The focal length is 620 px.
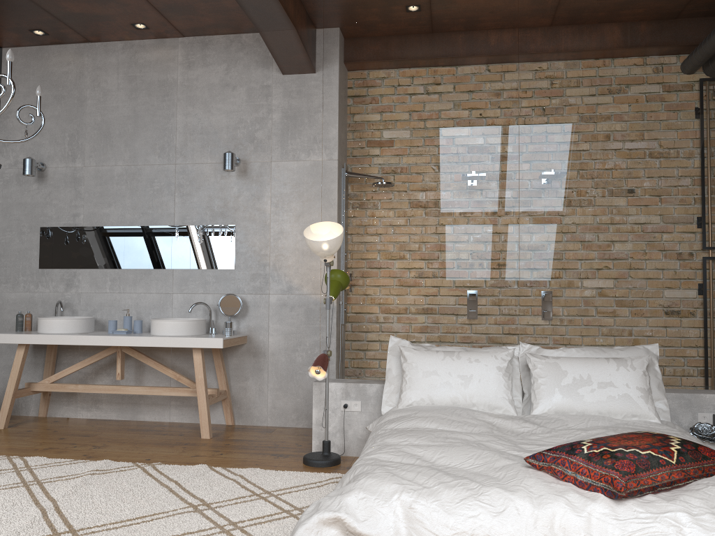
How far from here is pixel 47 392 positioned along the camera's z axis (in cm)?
545

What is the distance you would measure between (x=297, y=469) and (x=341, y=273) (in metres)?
1.31

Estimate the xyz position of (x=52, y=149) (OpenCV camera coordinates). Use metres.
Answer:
(-2.76, -1.08, 5.61)

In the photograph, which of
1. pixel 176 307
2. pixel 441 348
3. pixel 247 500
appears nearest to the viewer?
pixel 247 500

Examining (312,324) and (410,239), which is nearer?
(410,239)

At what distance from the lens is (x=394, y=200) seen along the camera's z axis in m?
4.46

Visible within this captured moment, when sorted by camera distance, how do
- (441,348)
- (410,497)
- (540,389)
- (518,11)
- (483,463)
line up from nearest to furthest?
(410,497) < (483,463) < (540,389) < (441,348) < (518,11)

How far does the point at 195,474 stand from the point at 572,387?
2294 millimetres

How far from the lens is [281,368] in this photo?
5.18 m

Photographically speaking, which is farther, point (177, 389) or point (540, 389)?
point (177, 389)

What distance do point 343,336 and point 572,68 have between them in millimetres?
2471

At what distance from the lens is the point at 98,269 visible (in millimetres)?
5479

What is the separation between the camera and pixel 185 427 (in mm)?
5092

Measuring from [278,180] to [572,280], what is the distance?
2514 mm

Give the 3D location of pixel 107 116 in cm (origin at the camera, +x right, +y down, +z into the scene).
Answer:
(-224, -136, 554)

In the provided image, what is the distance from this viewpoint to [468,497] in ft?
7.17

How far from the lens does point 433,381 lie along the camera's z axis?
3744mm

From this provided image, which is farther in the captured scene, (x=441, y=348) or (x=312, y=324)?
(x=312, y=324)

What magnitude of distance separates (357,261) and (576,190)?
160cm

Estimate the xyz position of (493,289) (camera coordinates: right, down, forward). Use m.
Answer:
(0.95, 0.15, 4.32)

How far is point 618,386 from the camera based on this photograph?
3593mm

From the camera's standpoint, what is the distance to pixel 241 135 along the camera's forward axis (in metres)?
5.33

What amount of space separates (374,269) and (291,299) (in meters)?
1.03
